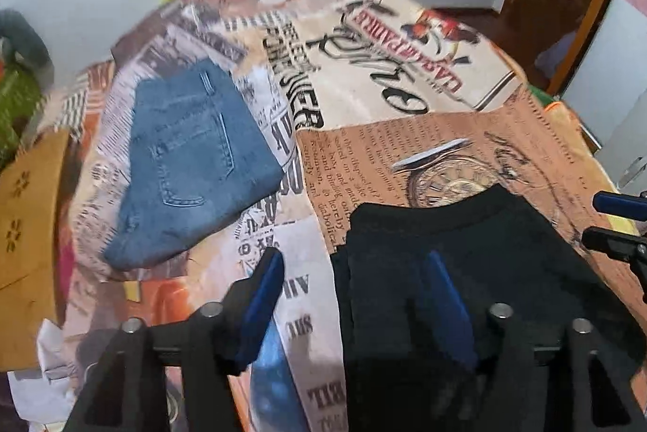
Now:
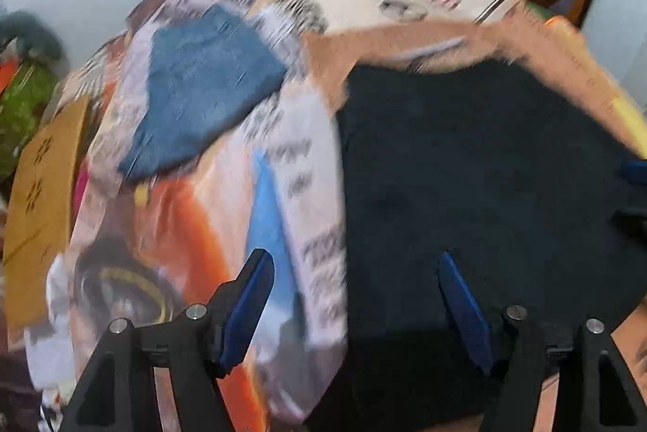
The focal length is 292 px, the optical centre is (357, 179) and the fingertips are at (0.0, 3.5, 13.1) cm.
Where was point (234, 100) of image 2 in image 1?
[224, 198]
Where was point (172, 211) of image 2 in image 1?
[165, 312]
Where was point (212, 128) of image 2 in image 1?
[200, 227]
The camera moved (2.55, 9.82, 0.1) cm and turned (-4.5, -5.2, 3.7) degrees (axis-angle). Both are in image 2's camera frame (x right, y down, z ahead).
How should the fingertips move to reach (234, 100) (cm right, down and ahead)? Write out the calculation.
Match in image 1: (224, 198)
Lens distortion: too large to triangulate
Depth by eye ≈ 31.3 cm
Right of the camera ≈ -14.4 cm
Down from the camera ≈ -9.3 cm
From the fingertips = (right, down, depth) − fingertips = (-14.4, -9.3, 31.3) − (0.0, 3.5, 13.1) = (-14.4, -12.8, 18.2) cm
Would closing now pinch that exact spot? no
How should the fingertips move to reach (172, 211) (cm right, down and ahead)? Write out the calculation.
Match in image 1: (165, 312)
Lens distortion: too large to triangulate
Depth by eye ≈ 26.2 cm
Right of the camera ≈ -19.5 cm
Down from the camera ≈ 3.3 cm
From the fingertips = (right, down, depth) − fingertips = (-19.5, 3.3, 26.2) − (0.0, 3.5, 13.1) = (-19.5, -0.2, 13.1) cm
Would closing now pinch that exact spot? no
